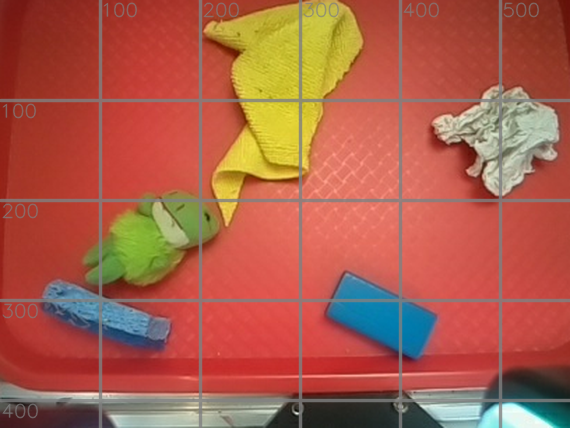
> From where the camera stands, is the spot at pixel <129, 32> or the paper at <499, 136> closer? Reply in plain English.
The closer one is the paper at <499, 136>.
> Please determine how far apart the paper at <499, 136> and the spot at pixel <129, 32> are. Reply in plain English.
About 24.7 centimetres apart.
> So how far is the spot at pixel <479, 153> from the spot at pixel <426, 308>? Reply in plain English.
9.9 centimetres or so.
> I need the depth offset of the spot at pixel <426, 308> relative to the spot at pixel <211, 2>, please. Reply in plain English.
Around -4.2 centimetres, I think.
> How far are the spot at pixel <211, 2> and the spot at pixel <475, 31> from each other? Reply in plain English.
Looks like 18.0 centimetres.
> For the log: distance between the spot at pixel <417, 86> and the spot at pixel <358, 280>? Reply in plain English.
It comes to 13.6 centimetres.
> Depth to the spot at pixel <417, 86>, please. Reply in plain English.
Roughly 30.5 centimetres from the viewpoint.
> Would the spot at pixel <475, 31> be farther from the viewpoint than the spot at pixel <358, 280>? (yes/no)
yes
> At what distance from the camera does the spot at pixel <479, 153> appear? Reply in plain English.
Roughly 27.2 centimetres.
